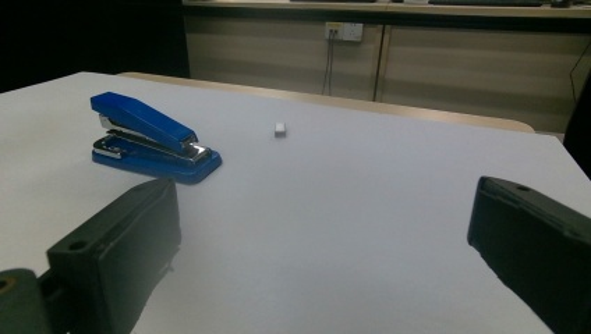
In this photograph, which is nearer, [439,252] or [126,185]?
[439,252]

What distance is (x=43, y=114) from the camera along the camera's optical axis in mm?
418

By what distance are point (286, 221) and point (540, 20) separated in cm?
147.1

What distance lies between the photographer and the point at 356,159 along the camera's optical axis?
12.15 inches

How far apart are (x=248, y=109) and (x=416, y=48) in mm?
1208

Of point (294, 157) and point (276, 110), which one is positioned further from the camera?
point (276, 110)

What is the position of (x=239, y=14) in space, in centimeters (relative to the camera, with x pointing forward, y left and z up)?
(147.4, 27.3, 74.3)

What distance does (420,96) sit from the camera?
145.7cm

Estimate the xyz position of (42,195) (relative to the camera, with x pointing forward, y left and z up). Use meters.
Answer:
(0.260, 0.218, -0.025)

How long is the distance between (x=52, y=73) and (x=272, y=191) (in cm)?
93.4

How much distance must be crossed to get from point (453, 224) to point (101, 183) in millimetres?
301

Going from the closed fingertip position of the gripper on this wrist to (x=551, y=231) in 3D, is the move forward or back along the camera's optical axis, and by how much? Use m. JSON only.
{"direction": "back", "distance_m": 0.050}

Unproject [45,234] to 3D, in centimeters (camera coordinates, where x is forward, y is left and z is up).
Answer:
(22.0, 18.3, -5.0)

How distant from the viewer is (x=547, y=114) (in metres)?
1.306

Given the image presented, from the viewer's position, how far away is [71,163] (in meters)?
0.304

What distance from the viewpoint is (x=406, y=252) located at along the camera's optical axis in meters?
0.203

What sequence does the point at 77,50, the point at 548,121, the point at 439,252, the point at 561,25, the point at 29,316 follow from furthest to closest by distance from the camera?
the point at 548,121 → the point at 561,25 → the point at 77,50 → the point at 439,252 → the point at 29,316

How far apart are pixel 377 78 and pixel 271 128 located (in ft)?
4.085

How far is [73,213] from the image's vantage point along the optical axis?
24.0 cm

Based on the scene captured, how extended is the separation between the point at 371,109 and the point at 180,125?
31.4cm

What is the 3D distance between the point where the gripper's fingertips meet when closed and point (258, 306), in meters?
0.097

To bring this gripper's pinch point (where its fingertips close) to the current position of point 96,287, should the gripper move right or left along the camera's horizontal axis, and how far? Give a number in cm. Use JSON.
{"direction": "left", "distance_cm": 4.6}

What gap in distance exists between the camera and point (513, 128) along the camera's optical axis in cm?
42.1

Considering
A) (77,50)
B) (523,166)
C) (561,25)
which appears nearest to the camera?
(523,166)

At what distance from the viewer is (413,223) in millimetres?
227

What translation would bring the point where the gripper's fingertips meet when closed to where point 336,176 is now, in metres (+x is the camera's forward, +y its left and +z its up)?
(0.170, -0.030, -0.002)

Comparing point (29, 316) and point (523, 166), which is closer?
point (29, 316)
